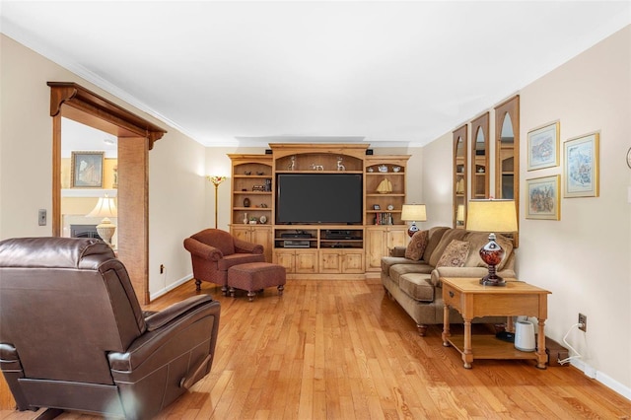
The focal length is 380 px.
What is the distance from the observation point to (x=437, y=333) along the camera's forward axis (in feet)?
12.2

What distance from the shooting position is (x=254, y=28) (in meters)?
2.63

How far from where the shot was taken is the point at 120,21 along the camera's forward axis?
2.53 metres

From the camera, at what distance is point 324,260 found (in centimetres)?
650

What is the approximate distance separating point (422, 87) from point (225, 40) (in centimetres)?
208

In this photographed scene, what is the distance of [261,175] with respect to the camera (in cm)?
702

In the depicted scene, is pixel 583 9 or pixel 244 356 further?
pixel 244 356

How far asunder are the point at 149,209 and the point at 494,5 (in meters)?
4.18

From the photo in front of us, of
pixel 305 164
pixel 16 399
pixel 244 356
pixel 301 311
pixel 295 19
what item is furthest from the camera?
pixel 305 164

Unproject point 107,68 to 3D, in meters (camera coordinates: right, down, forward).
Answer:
(-1.87, -1.27, 3.40)

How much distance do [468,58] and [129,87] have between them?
3.30 m

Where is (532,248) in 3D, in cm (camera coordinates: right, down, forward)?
(202, 36, 351)

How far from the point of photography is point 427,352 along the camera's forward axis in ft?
10.6

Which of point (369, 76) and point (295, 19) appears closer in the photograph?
point (295, 19)

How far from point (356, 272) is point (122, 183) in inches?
152

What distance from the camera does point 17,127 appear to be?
8.81ft

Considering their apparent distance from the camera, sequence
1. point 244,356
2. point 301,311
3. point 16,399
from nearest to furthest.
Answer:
point 16,399 → point 244,356 → point 301,311

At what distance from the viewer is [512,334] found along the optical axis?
10.9ft

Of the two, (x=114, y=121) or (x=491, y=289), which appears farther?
(x=114, y=121)

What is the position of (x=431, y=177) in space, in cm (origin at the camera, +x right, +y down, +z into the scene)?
(201, -56, 656)

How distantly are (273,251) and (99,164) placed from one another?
371 cm

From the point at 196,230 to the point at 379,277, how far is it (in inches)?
130

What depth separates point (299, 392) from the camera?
2486 mm
